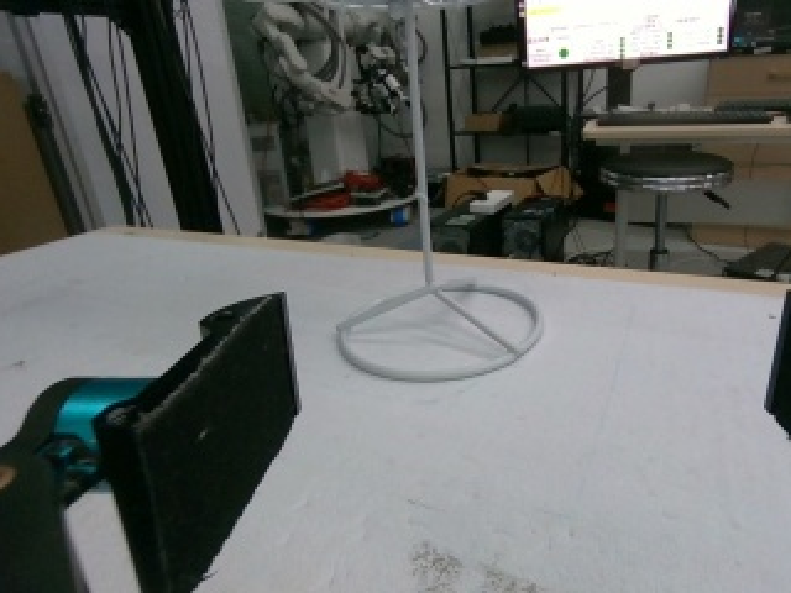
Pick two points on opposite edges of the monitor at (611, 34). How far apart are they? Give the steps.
Actual size ≈ 59.4 cm
Edges: (520, 34), (727, 34)
Apparent size = 727 - 520 = 207 px
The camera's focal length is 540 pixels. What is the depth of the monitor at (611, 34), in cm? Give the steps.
Depth = focal length · actual size / apparent size = 540 · 59.4 / 207 = 155.0 cm
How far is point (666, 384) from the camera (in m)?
0.287
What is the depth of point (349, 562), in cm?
19.2
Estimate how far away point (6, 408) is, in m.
0.296
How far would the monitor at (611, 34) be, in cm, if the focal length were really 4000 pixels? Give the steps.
Depth = focal length · actual size / apparent size = 4000 · 59.4 / 207 = 1147.8 cm
